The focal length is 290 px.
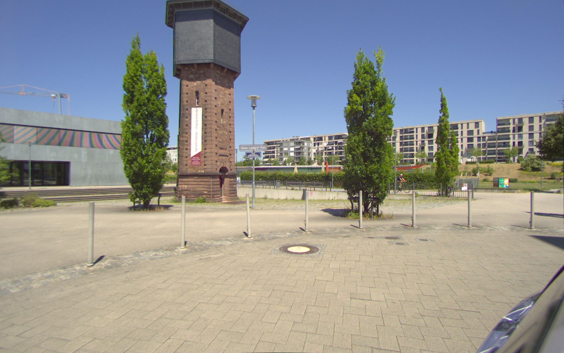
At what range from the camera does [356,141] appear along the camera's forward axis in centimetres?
954

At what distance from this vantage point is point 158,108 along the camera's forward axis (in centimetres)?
1176

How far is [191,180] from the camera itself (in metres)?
26.4

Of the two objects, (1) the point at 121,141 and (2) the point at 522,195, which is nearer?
(1) the point at 121,141

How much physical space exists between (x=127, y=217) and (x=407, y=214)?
31.0 feet

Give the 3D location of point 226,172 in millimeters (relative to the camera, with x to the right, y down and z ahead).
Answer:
(-4934, -34, 27967)

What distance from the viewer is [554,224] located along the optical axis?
8203mm

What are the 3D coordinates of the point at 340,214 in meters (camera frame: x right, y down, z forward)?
(2.18, 1.40, 10.23)

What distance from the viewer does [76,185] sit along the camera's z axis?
35.6 metres

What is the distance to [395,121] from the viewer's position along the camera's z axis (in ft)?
30.7

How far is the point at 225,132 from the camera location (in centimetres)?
2782

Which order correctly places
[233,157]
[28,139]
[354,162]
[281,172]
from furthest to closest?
1. [281,172]
2. [28,139]
3. [233,157]
4. [354,162]

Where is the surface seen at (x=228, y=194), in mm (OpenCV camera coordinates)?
(-4756, 1914, 27827)

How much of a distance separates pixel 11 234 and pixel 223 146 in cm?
2140

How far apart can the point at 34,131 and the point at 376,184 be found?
128 ft

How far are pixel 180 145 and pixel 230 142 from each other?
465 centimetres

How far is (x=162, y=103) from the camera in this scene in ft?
39.0

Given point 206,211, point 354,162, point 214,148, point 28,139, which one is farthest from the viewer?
point 28,139

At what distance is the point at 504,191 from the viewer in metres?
24.0

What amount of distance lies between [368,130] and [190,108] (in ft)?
68.1

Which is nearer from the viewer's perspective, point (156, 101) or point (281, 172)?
point (156, 101)

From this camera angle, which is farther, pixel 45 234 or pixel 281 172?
pixel 281 172

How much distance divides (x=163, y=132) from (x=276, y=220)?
641 cm
